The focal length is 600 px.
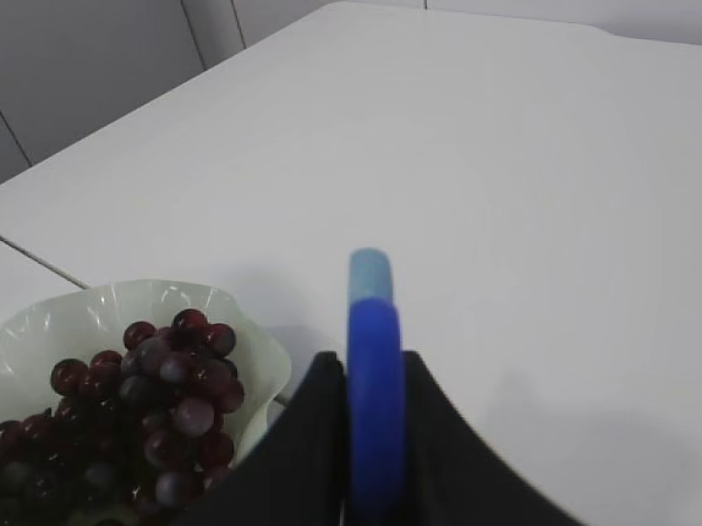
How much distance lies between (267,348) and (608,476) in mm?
185

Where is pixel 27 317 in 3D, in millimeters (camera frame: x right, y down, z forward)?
(-195, 33, 374)

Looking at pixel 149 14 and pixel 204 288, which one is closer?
pixel 204 288

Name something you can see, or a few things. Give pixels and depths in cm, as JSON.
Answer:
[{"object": "blue handle", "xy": [376, 390], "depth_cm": 8.5}]

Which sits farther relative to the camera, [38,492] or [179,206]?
[179,206]

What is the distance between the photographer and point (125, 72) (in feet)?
3.587

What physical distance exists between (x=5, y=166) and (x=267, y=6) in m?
0.505

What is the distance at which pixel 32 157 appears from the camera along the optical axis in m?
1.008

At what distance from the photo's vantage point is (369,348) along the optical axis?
0.089 meters

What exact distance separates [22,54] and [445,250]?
0.825m

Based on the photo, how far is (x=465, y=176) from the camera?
51.4 centimetres

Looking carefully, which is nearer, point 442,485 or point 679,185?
point 442,485

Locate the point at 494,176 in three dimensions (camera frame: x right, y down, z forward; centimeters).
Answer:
(12.3, -7.4, 50.7)

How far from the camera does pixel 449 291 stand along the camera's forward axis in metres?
0.411

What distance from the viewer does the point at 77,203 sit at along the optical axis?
582 millimetres

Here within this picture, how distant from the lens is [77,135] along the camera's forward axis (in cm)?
105.7

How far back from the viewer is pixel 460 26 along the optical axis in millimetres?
782

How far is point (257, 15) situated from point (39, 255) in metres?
0.710
